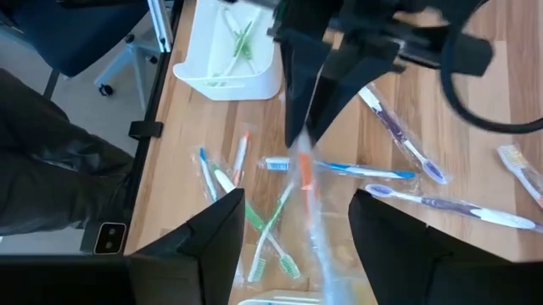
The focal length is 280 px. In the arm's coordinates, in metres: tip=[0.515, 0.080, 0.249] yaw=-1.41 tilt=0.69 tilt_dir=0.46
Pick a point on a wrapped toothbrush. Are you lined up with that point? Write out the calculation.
Wrapped toothbrush: at (307, 191)
Going straight down, the gripper lands at: (310, 211)
Error right in the image ≈ 0.000 m
Error up in the image ≈ 0.011 m
Image right, in the arm's axes = (cos(yaw), sin(yaw)) = (cos(-1.41), sin(-1.41)) = (0.160, -0.987)
Image up, in the arm's axes = (-sin(yaw), cos(yaw)) = (0.987, 0.160)
Move = error right × image right + error up × image up = 0.000 × (0.160, -0.987) + 0.011 × (0.987, 0.160) = (0.011, 0.002) m
Target = tip + move = (0.515, 0.080) + (0.011, 0.002) = (0.526, 0.082) m
Length of the move = √(0.011² + 0.002²) = 0.011 m
Lined up (within 0.02 m)? 0.011 < 0.02, so yes
